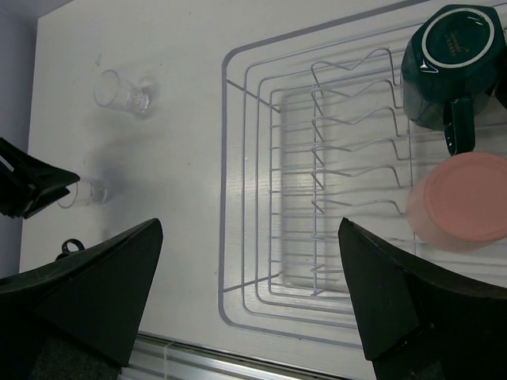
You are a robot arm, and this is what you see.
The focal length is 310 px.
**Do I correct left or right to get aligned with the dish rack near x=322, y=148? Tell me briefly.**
That's right.

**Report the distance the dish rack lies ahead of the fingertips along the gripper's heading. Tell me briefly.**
Close to 22.3 cm.

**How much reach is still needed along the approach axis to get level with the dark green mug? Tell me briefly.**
I'd say 14.4 cm.

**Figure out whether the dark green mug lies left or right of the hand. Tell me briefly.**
Right!

